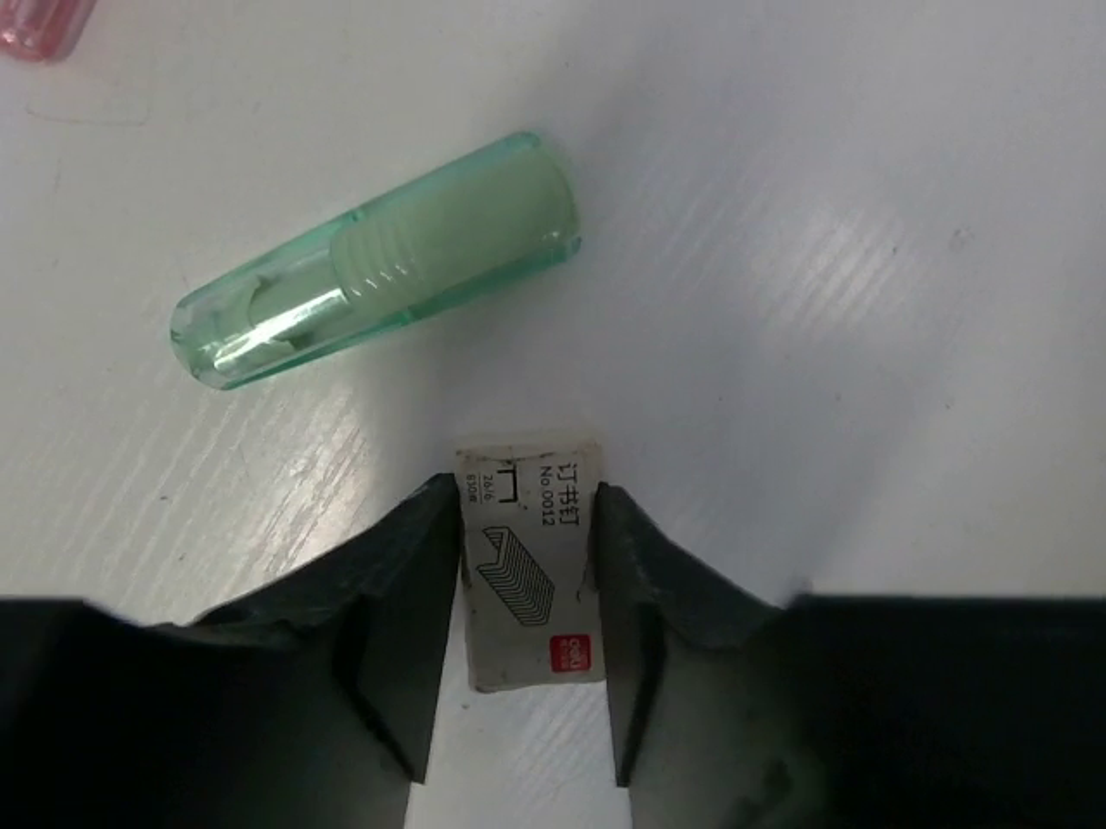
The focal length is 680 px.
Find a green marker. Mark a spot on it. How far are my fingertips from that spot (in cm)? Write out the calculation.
Where the fingertips would meet: at (525, 496), depth ≈ 14.9 cm
Green marker: at (489, 220), depth ≈ 13.3 cm
Ahead = object depth − fingertip depth = 13.3 − 14.9 = -1.6 cm
Right of the fingertips ≈ -0.6 cm
Down from the fingertips ≈ -5.6 cm
Total distance = √(ahead² + right² + down²) = √((-1.6)² + (-0.6)² + (-5.6)²) = 5.9 cm
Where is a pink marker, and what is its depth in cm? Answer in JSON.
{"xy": [40, 30], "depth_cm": 12.4}
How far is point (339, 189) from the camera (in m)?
0.140
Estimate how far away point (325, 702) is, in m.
0.063
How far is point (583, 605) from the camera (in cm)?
14.1
